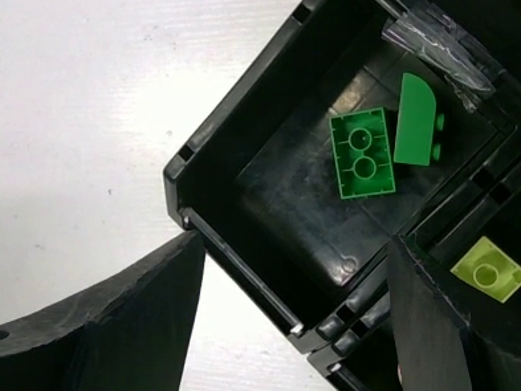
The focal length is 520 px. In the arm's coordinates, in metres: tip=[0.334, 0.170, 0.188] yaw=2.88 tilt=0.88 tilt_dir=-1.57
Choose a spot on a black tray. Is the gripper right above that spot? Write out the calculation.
Black tray: at (255, 70)
Where the gripper would land: (391, 204)
Gap right in the image ≈ -0.051 m
Gap up in the image ≈ 0.068 m
Image right, in the arm's axes = (cos(yaw), sin(yaw)) = (cos(2.88), sin(2.88)) = (-0.966, 0.259)
Image up, in the arm's axes = (-sin(yaw), cos(yaw)) = (-0.259, -0.966)
Move = gap right * image right + gap up * image up = -0.051 * (-0.966, 0.259) + 0.068 * (-0.259, -0.966) = (0.032, -0.079) m
Target = tip + move = (0.334, 0.170) + (0.032, -0.079) = (0.366, 0.091) m
Length of the move = sqrt(0.032^2 + (-0.079)^2) = 0.085 m
Lined up (within 0.02 m)? 0.085 >= 0.02, so no
